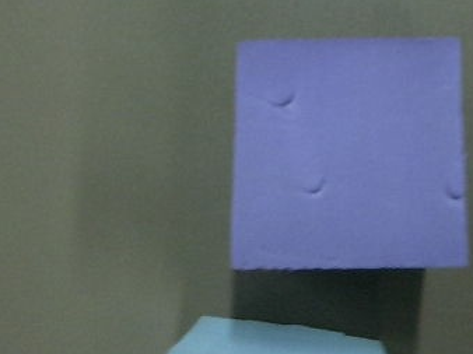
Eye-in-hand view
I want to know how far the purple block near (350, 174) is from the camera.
Roughly 17.1 cm from the viewpoint.
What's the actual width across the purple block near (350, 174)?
Maybe 6.0 cm.
